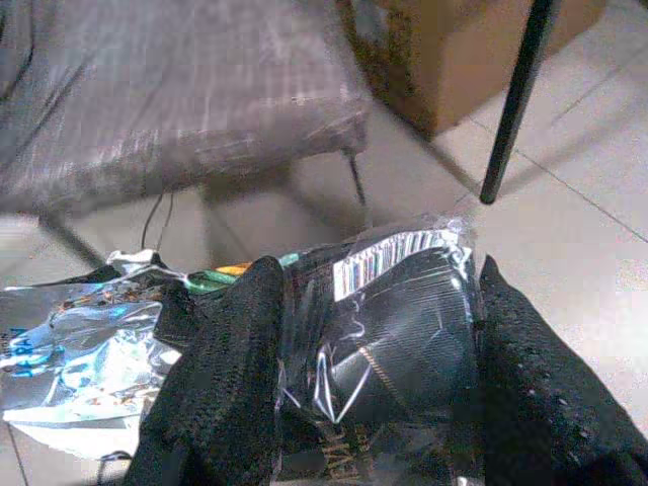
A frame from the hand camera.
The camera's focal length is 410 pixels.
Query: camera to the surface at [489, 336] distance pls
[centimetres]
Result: 7.3 centimetres
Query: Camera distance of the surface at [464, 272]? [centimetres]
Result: 8.1 centimetres
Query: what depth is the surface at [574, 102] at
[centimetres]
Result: 84.0 centimetres
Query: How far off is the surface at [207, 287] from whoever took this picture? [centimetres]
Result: 11.4 centimetres
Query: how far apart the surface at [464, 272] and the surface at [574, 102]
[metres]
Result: 0.945 metres
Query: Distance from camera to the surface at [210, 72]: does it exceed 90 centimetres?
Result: No
